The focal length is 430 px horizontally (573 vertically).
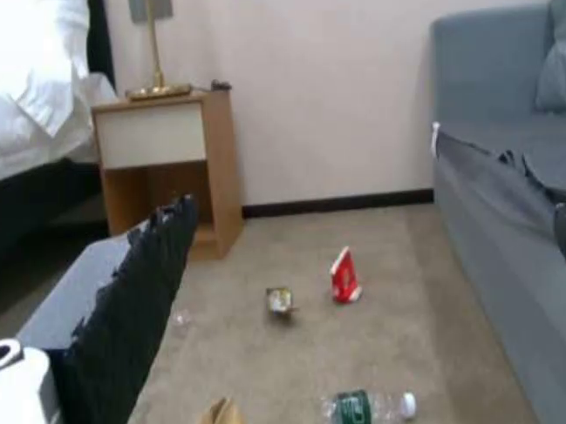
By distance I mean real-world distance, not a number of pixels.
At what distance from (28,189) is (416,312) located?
1.188 meters

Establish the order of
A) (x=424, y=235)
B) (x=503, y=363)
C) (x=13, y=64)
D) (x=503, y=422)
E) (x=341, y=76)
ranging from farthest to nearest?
(x=341, y=76)
(x=424, y=235)
(x=13, y=64)
(x=503, y=363)
(x=503, y=422)

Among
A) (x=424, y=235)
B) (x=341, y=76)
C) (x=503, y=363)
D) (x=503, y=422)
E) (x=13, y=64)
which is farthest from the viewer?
(x=341, y=76)

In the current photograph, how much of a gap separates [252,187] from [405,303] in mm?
934

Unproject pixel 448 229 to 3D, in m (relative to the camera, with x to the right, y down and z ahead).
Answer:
(0.548, 0.043, 1.341)

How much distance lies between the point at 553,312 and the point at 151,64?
1.708 m

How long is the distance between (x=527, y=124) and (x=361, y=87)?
0.742 meters

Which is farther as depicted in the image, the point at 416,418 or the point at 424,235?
the point at 424,235

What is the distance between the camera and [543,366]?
0.612 metres

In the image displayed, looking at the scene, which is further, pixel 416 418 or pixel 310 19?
pixel 310 19

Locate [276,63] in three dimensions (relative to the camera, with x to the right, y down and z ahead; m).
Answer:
(-0.018, -0.467, 1.788)

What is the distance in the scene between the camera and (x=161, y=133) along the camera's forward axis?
4.903ft

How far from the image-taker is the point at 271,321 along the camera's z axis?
3.760ft

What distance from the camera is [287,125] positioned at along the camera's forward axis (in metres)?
1.824

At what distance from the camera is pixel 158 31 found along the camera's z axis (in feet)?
6.052

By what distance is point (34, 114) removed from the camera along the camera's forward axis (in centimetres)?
128.6

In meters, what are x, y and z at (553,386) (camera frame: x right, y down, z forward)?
(0.402, 0.196, 0.581)

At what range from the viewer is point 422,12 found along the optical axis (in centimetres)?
164.4

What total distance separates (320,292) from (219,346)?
32.1 centimetres

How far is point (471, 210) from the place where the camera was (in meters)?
0.966

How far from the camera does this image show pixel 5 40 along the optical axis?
1.589 metres

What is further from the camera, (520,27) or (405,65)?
(405,65)

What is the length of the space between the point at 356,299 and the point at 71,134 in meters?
0.945
